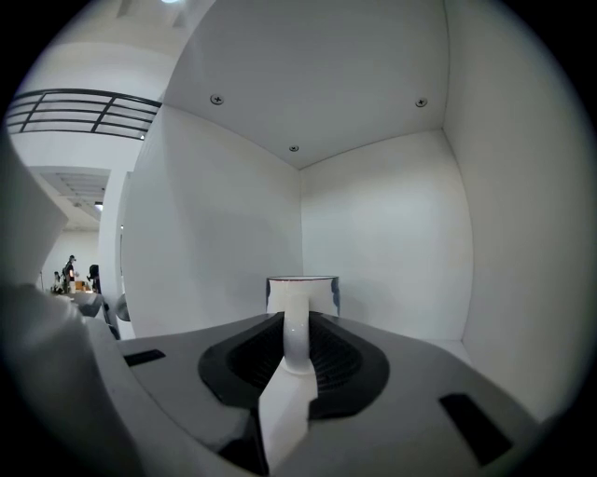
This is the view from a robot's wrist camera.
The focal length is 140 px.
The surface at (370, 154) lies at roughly 18.4 cm from the camera.
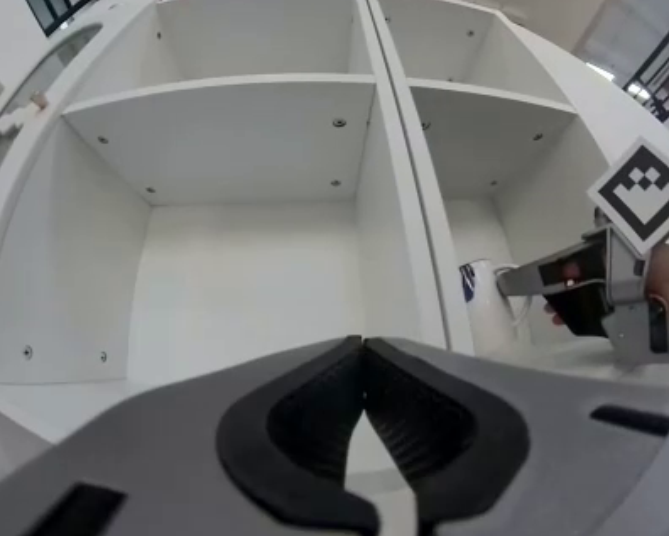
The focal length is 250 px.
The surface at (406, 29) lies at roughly 35.2 cm from the camera.
